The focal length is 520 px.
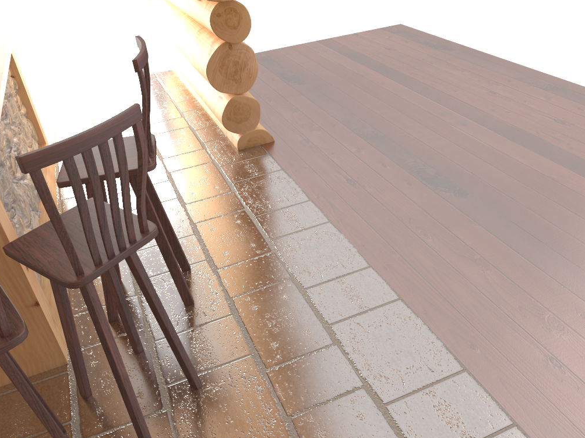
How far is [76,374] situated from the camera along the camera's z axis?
2.24m

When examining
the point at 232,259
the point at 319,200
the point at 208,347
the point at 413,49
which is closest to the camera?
the point at 208,347

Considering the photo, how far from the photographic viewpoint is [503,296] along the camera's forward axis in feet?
8.62

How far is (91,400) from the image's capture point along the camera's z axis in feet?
7.54

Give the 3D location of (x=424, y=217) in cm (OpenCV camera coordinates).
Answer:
(84, -1, 327)

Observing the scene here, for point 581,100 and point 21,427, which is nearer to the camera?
point 21,427

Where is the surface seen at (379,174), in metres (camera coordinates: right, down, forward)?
(0.64, -0.33, 3.77)

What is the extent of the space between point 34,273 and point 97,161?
586mm

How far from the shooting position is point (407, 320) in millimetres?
2546

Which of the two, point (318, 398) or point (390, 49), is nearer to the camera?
point (318, 398)

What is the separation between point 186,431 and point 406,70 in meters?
4.60

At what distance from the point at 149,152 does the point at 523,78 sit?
4200 mm

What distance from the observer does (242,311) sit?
2.69m

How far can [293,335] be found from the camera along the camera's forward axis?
2.52m

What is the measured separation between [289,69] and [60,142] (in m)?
4.86

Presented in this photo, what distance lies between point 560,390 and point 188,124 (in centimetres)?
379

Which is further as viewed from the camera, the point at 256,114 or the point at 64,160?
the point at 256,114

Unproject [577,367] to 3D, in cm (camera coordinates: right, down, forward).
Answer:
(123, 64, 223)

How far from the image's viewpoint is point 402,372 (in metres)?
2.29

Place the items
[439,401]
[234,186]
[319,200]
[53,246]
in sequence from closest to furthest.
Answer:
[53,246] < [439,401] < [319,200] < [234,186]

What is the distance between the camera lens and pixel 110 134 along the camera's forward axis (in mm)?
1508

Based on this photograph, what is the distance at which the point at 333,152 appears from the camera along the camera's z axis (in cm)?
413

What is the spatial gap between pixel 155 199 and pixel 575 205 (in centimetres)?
255
